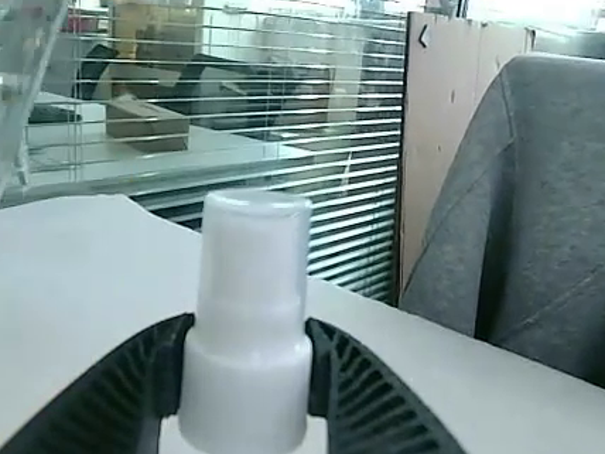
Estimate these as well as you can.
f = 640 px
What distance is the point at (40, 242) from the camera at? 55.6 centimetres.
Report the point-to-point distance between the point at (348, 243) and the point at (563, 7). 79.6 centimetres.
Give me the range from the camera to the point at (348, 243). 113.5 centimetres.
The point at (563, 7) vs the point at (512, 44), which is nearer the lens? The point at (512, 44).
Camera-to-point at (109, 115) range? 75.2 centimetres.
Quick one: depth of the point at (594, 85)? 43.0 centimetres.
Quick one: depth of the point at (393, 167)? 116.3 centimetres.
